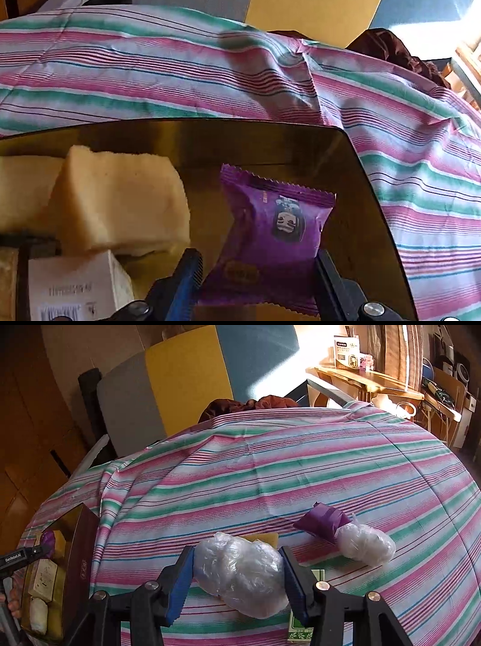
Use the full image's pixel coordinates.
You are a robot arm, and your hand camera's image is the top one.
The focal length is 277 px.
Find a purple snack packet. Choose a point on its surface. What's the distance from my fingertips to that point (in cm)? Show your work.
Where the fingertips would meet: at (254, 255), depth ~ 13.1 cm
Purple snack packet: at (272, 241), depth ~ 10.5 cm
Ahead = object depth - fingertip depth = 10.5 - 13.1 = -2.6 cm
Right of the fingertips ~ 0.7 cm
Down from the fingertips ~ -1.2 cm
Distance = sqrt(ahead**2 + right**2 + down**2) = sqrt((-2.6)**2 + 0.7**2 + (-1.2)**2) = 2.9 cm
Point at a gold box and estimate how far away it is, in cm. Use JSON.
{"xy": [364, 184], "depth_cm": 18.1}
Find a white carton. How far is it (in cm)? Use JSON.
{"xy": [77, 288], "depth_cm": 10.4}
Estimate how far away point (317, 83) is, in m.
0.320
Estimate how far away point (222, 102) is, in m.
0.261
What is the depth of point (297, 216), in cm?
11.1
